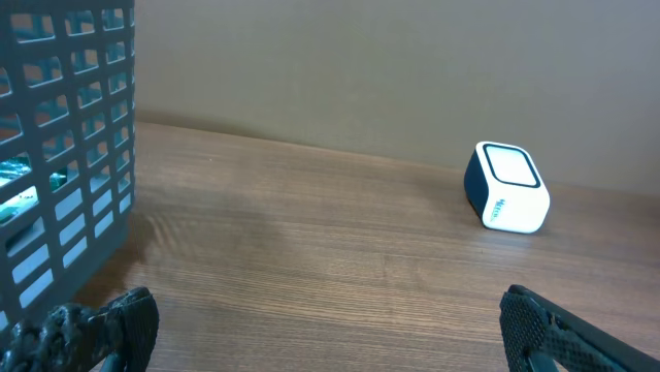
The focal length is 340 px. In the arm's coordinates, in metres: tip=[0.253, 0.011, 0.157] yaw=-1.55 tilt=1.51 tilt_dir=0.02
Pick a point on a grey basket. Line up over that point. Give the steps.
Grey basket: pixel (67, 55)
Spot straight below the gripper: below the image
Offset right in the image ~ -0.170 m
Offset up in the image ~ 0.154 m
Image right, in the arm's axes = (cos(yaw), sin(yaw)) = (cos(-1.55), sin(-1.55)) = (0.021, -1.000)
Image up, in the arm's axes = (-sin(yaw), cos(yaw)) = (1.000, 0.021)
Move = offset right * image right + offset up * image up = -0.170 * (0.021, -1.000) + 0.154 * (1.000, 0.021) = (0.150, 0.173) m
Goal = tip + move = (0.253, 0.011) + (0.150, 0.173) = (0.403, 0.184) m
Length of the move = sqrt(0.150**2 + 0.173**2) = 0.229 m
Lined up to begin with (within 0.02 m)? 0.229 >= 0.02, so no
